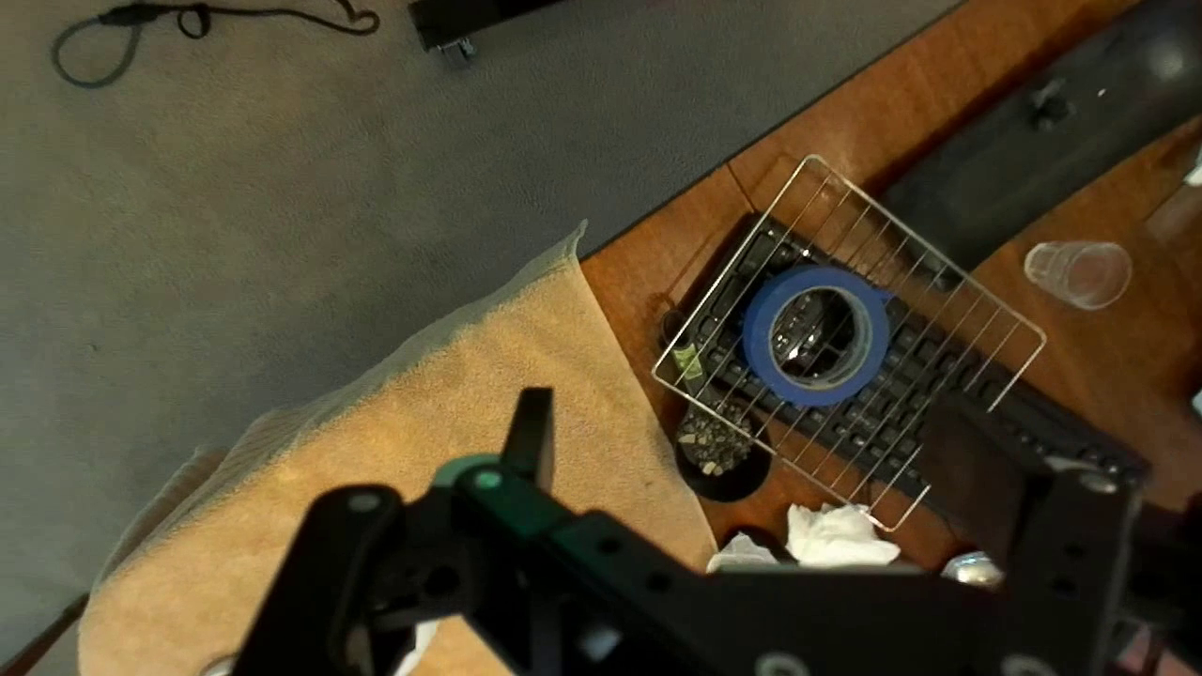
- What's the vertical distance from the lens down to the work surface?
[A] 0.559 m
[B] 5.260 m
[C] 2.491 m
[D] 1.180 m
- [A]
